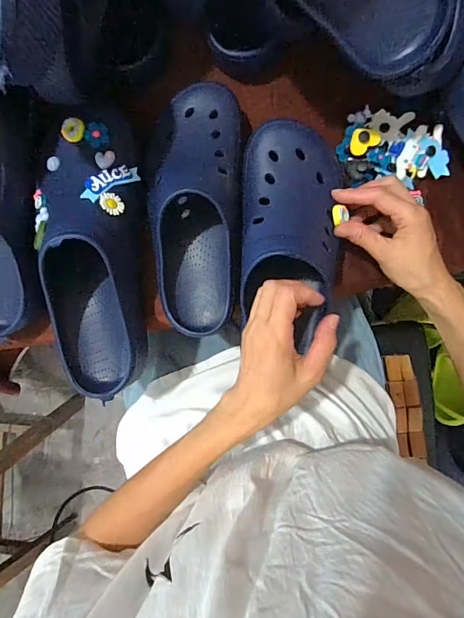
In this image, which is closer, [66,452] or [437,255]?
[437,255]

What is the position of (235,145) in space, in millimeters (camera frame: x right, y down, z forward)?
(3, -167, 389)

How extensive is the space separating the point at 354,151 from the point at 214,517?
385mm

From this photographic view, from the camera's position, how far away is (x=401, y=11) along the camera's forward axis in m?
0.30

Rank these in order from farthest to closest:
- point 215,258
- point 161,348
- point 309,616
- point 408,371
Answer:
point 408,371, point 161,348, point 215,258, point 309,616

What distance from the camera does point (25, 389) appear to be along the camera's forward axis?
116.2 cm

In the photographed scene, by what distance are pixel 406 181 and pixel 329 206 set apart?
4.42 inches

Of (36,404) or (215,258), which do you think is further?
(36,404)

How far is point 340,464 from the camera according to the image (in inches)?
13.96

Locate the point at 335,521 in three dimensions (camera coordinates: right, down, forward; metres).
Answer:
(0.076, 0.157, 0.284)

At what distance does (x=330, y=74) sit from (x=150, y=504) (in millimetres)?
488

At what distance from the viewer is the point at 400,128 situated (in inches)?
16.51

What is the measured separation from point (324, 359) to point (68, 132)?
334mm

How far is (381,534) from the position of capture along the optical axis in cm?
26.6

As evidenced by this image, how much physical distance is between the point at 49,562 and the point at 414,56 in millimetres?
518

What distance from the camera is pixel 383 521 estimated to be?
0.28 meters

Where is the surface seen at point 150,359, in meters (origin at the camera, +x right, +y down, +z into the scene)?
(-0.119, 0.074, 0.561)

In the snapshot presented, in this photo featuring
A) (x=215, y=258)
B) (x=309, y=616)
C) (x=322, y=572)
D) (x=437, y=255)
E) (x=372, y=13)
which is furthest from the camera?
(x=215, y=258)

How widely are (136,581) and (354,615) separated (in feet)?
0.55

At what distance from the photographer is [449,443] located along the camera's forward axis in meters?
0.84

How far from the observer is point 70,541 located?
343 mm

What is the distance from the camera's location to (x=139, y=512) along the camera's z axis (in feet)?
1.14

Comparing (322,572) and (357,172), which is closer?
(322,572)
